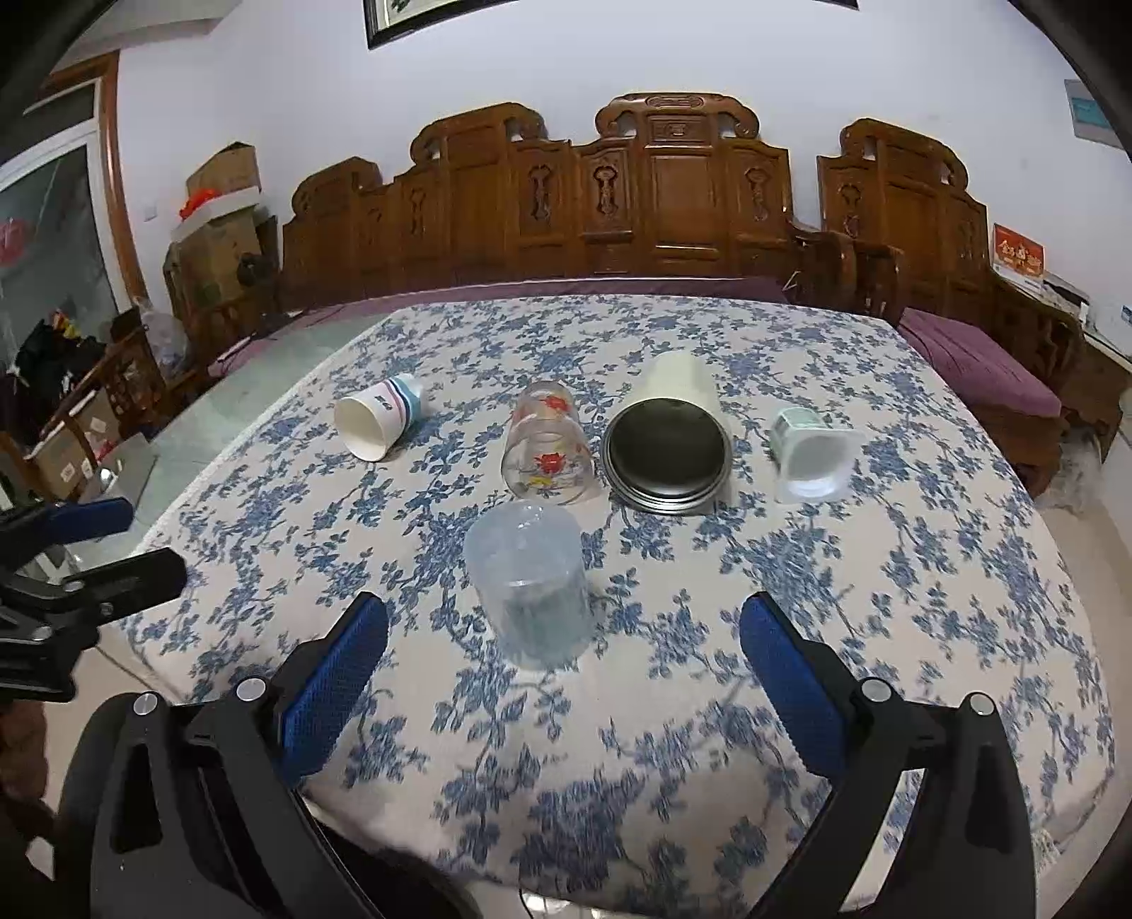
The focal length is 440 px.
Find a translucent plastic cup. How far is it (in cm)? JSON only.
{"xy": [531, 584], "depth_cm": 18.2}
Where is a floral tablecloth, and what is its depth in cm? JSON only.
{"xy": [885, 601], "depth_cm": 22.2}
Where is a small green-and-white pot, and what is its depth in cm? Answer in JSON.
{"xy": [811, 453], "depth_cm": 28.6}
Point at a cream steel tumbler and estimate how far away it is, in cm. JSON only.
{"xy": [669, 442], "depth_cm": 31.3}
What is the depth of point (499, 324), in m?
0.68
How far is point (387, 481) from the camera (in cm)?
37.7
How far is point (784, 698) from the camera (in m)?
0.08
